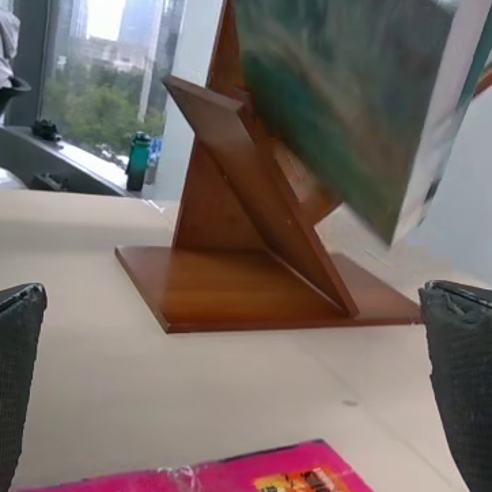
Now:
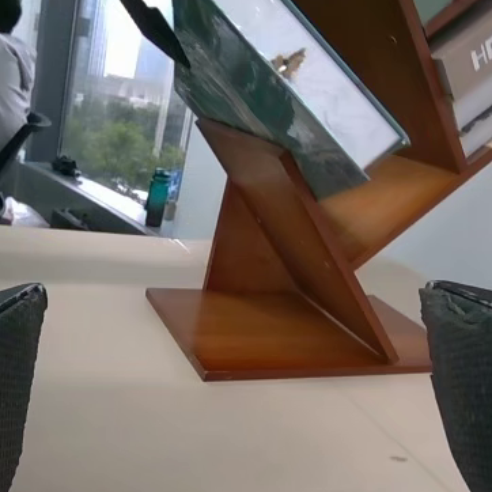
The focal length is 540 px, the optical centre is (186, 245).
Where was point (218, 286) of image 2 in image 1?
[186, 243]
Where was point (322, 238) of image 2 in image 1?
[283, 193]
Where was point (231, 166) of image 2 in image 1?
[198, 125]
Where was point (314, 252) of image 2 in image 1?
[277, 208]
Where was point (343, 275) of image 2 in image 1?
[304, 231]
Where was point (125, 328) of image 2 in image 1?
[93, 284]
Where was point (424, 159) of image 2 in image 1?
hidden
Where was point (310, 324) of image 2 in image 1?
[276, 280]
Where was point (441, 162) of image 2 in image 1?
hidden
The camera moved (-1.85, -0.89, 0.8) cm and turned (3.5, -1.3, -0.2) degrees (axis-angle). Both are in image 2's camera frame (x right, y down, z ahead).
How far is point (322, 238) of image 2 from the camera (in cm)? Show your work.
In image 1: (283, 193)
Lens distortion: small
Without the rotation = (283, 193) rotated by (-3.5, 1.3, 0.2) degrees = (295, 226)
Disparity in x = 295 − 322 = -27 px
Pixels from centre = 295 − 186 = 109 px
Depth = (focal length × move right − pixels from centre × move ahead) ÷ disparity = (540 × (-1.85) − 109 × 0.8) ÷ (-27) = (-999 − 87.2) ÷ (-27) = -1086.2 ÷ (-27) = 40.2 cm
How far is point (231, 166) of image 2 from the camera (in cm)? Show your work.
In image 1: (198, 125)
Lens distortion: small
Without the rotation = (198, 125) rotated by (-3.5, 1.3, 0.2) degrees = (210, 159)
Disparity in x = 210 − 231 = -21 px
Pixels from centre = 210 − 186 = 24 px
Depth = (focal length × move right − pixels from centre × move ahead) ÷ disparity = (540 × (-1.85) − 24 × 0.8) ÷ (-21) = (-999 − 19.2) ÷ (-21) = -1018.2 ÷ (-21) = 48.5 cm
